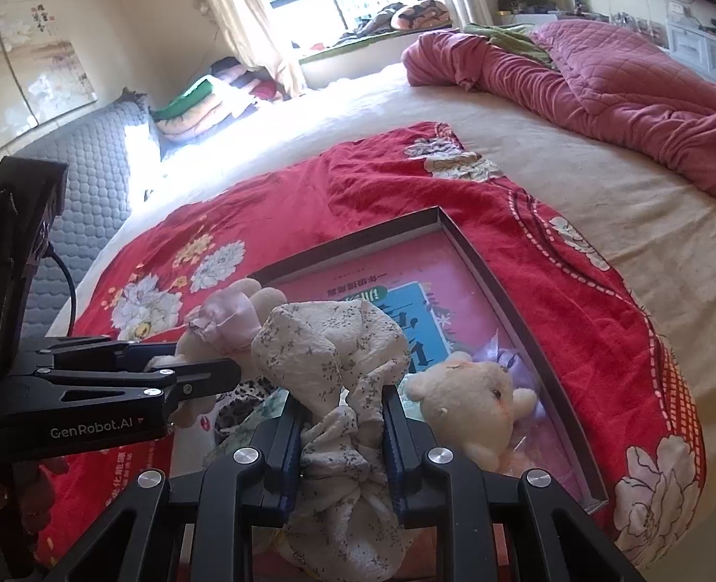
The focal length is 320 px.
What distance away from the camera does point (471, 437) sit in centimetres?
12.5

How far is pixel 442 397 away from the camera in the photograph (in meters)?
0.136

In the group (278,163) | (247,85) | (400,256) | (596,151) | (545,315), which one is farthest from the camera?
(247,85)

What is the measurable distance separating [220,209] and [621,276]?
0.651 metres

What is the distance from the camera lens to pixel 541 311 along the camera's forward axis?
0.230 m

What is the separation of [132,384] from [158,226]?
27.98 inches

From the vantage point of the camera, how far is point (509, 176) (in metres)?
0.391

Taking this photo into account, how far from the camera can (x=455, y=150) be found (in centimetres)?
49.3

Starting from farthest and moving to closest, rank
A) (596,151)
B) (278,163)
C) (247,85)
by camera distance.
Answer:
(247,85), (278,163), (596,151)

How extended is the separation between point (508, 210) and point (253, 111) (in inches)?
74.26

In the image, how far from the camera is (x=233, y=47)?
1.923 meters

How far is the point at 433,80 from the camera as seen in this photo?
34.15 inches

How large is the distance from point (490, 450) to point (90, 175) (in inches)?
60.03

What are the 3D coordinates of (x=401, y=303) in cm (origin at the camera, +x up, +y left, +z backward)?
(-1.1, -3.9, -28.5)

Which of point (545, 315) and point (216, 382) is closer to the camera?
point (216, 382)

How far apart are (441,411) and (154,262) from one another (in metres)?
0.642

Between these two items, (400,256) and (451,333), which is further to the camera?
(400,256)

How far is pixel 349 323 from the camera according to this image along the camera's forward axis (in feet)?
0.383

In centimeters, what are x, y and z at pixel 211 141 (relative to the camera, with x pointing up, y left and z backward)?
(78.6, 74.4, -143.2)

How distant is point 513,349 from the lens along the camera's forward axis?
215 millimetres

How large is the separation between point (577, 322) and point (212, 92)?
2.028 metres

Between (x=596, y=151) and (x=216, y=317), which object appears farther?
(x=596, y=151)

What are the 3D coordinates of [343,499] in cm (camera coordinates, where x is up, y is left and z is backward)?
(-6.5, 0.4, -8.6)
